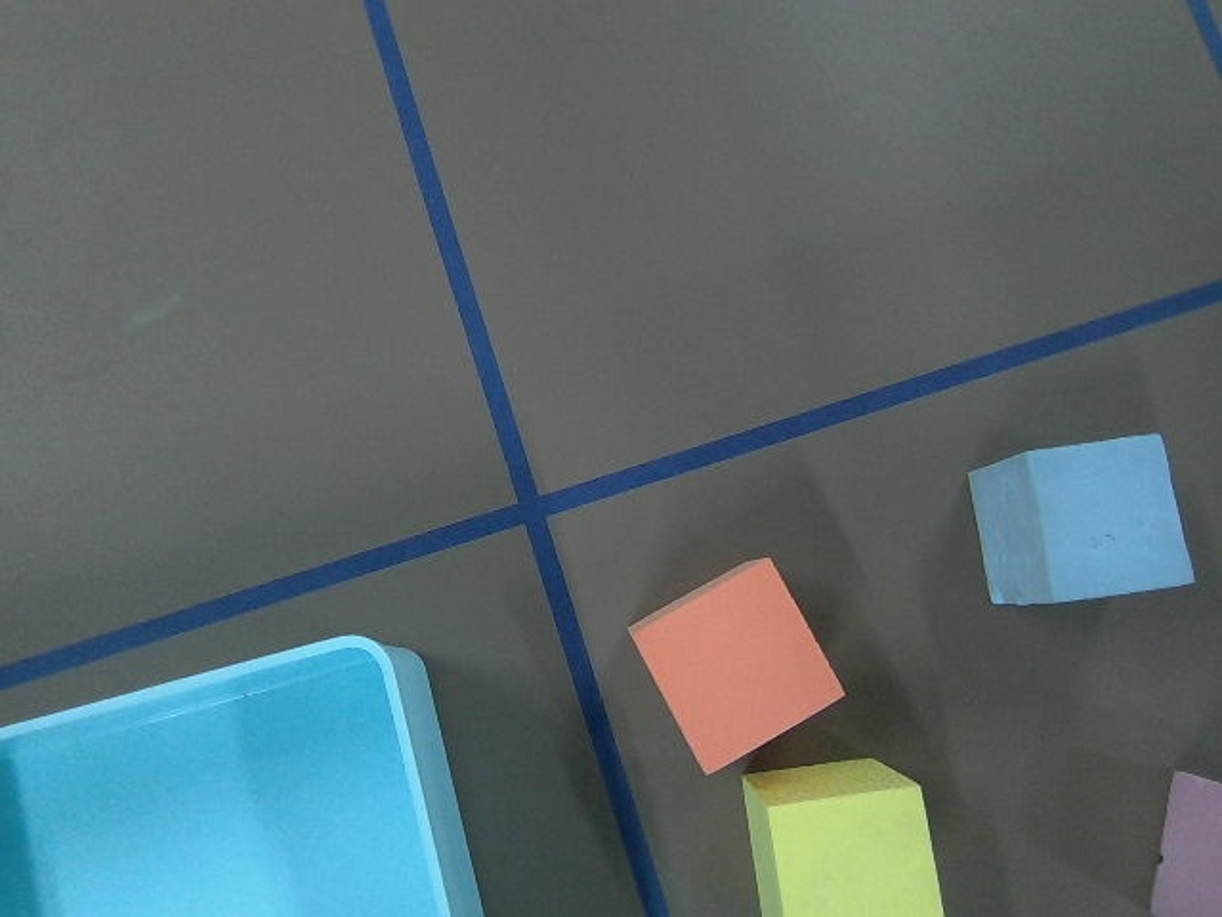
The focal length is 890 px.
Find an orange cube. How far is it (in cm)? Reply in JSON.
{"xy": [739, 669], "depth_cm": 34.1}
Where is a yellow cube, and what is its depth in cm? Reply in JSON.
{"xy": [842, 849], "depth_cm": 32.9}
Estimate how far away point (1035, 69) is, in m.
0.443
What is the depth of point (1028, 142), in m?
0.437
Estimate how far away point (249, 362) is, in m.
0.411
